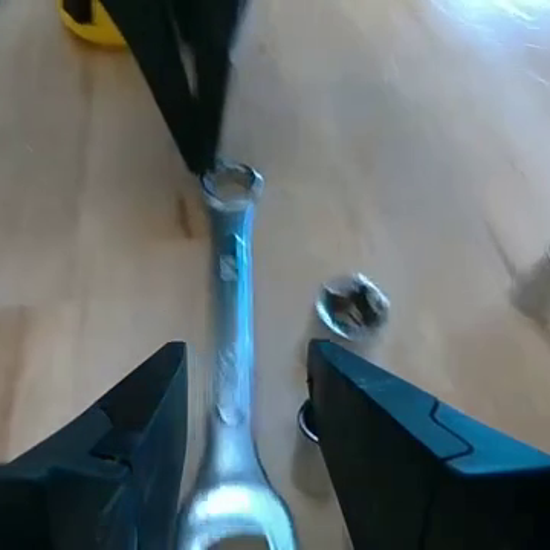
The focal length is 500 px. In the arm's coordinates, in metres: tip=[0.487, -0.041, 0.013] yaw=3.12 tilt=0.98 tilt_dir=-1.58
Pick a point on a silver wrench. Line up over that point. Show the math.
Silver wrench: pixel (234, 509)
Going straight down, the gripper lands at: (249, 398)
Gap right in the image ≈ -0.005 m
Gap up in the image ≈ -0.026 m
Image right, in the arm's axes = (cos(yaw), sin(yaw)) = (cos(3.12), sin(3.12)) = (-1.000, 0.022)
Image up, in the arm's axes = (-sin(yaw), cos(yaw)) = (-0.022, -1.000)
Move = gap right · image right + gap up · image up = -0.005 · (-1.000, 0.022) + (-0.026) · (-0.022, -1.000) = (0.006, 0.026) m
Target = tip + move = (0.487, -0.041) + (0.006, 0.026) = (0.493, -0.015) m
Distance to move = √(0.006² + 0.026²) = 0.027 m
Already lined up (within 0.02 m)? 0.027 ≥ 0.02, so no
